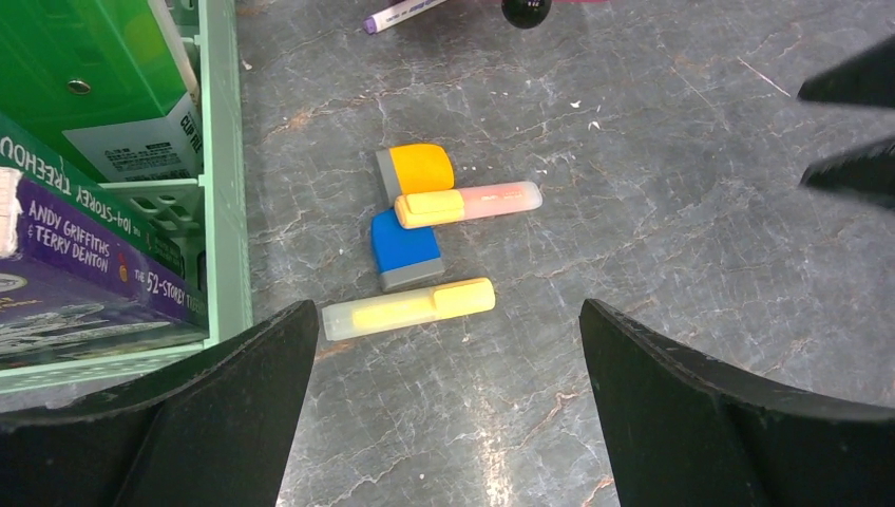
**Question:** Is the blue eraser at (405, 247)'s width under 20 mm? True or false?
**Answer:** false

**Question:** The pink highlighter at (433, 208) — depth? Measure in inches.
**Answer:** About 11.9 in from the camera.

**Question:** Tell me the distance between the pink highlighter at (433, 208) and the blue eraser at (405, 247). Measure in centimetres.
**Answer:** They're about 3.2 cm apart.

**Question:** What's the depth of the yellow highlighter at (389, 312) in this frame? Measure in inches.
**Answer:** 11.9 in from the camera.

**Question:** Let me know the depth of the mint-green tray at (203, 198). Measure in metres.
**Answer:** It's about 0.238 m away.

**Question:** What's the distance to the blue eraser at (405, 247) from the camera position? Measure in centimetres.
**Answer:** The depth is 30.7 cm.

